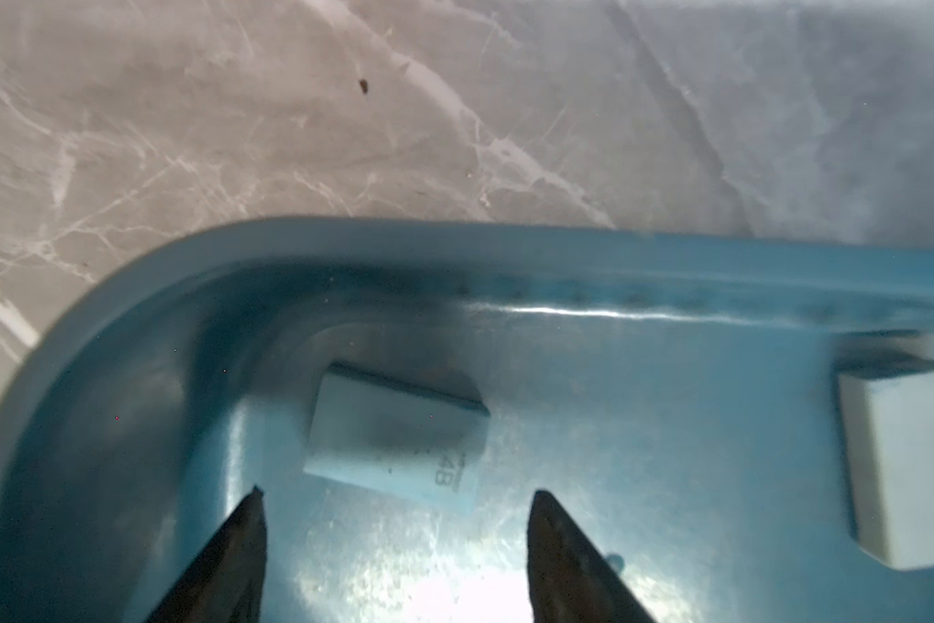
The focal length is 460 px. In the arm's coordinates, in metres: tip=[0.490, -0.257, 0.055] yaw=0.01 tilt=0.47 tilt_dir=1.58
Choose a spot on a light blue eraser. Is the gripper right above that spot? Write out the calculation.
Light blue eraser: pixel (395, 430)
Going straight down, the gripper lands at: (400, 473)
Error right in the picture ≈ -0.002 m
Error up in the picture ≈ 0.010 m
Picture right, in the arm's axes = (cos(yaw), sin(yaw)) = (cos(0.01), sin(0.01)) = (1.000, 0.010)
Picture up, in the arm's axes = (-sin(yaw), cos(yaw)) = (-0.010, 1.000)
Move = error right × picture right + error up × picture up = -0.002 × (1.000, 0.010) + 0.010 × (-0.010, 1.000) = (-0.002, 0.010) m
Target = tip + move = (0.490, -0.257) + (-0.002, 0.010) = (0.488, -0.247) m
Distance to move = √((-0.002)² + 0.010²) = 0.010 m
Lined up (within 0.02 m)? 0.010 < 0.02, so yes
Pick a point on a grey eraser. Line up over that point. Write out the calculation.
Grey eraser: pixel (911, 466)
Going straight down, the gripper lands at: (400, 473)
Error right in the picture ≈ 0.125 m
Error up in the picture ≈ 0.002 m
Picture right, in the arm's axes = (cos(yaw), sin(yaw)) = (cos(0.01), sin(0.01)) = (1.000, 0.010)
Picture up, in the arm's axes = (-sin(yaw), cos(yaw)) = (-0.010, 1.000)
Move = error right × picture right + error up × picture up = 0.125 × (1.000, 0.010) + 0.002 × (-0.010, 1.000) = (0.125, 0.003) m
Target = tip + move = (0.490, -0.257) + (0.125, 0.003) = (0.615, -0.254) m
Distance to move = √(0.125² + 0.003²) = 0.125 m
Lined up already (within 0.02 m)? 0.125 ≥ 0.02, so no
